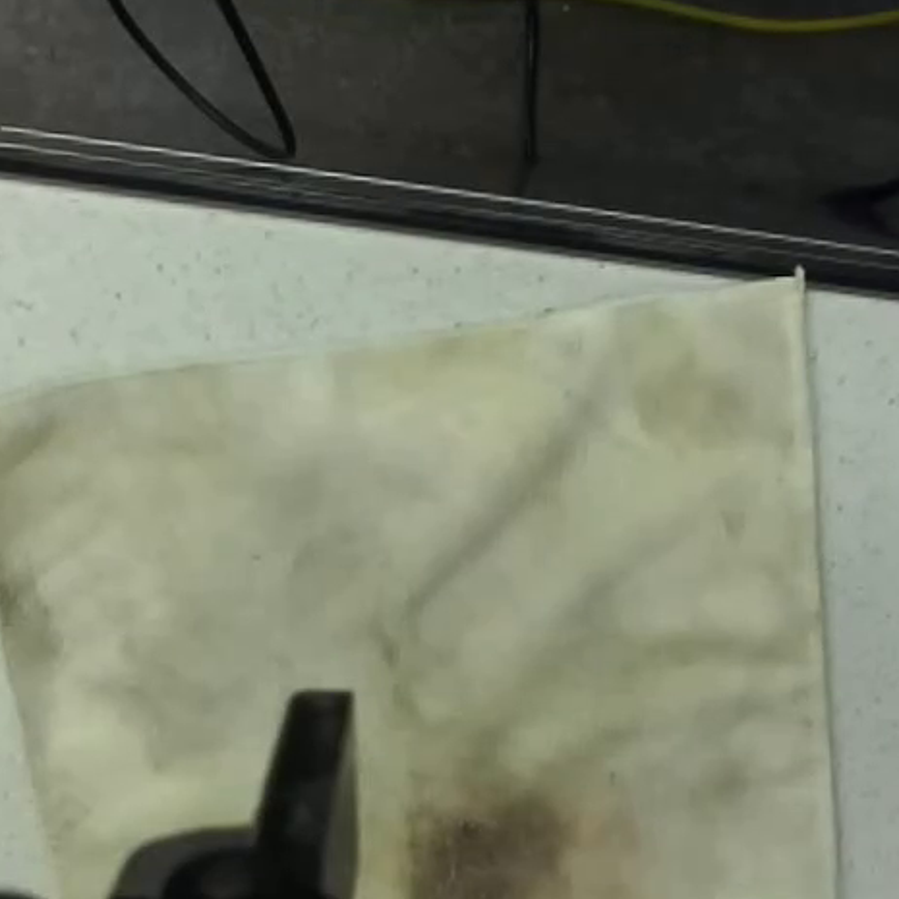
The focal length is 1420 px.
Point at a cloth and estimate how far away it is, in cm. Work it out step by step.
Pixel: (472, 526)
Edge pixels: (30, 764), (822, 648)
Apparent span = sqrt((822 - 30)**2 + (764 - 648)**2) = 800 px
True span ~ 28.8 cm
Depth = focal length * true span / apparent span = 1420 * 28.8 / 800 = 51.1 cm
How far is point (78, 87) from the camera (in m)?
1.316
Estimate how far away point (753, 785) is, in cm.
51.8
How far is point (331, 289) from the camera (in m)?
0.467
